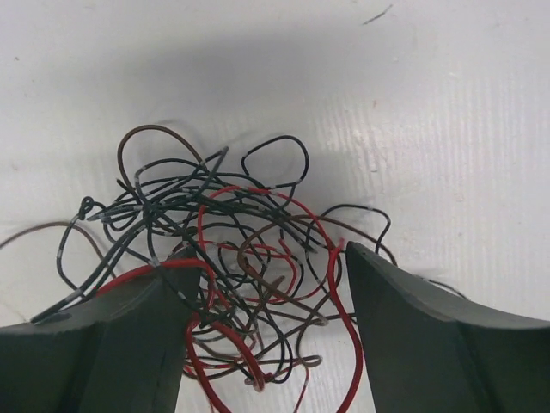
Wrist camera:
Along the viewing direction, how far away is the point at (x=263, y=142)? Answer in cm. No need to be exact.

16 cm.

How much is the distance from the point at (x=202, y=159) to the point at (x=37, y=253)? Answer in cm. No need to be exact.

10 cm.

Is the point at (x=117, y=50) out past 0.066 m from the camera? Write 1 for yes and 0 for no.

1

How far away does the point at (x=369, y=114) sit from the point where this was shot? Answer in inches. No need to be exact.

6 in.

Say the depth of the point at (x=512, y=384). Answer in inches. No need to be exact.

2 in.

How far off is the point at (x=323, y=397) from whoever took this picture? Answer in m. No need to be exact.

0.20 m.

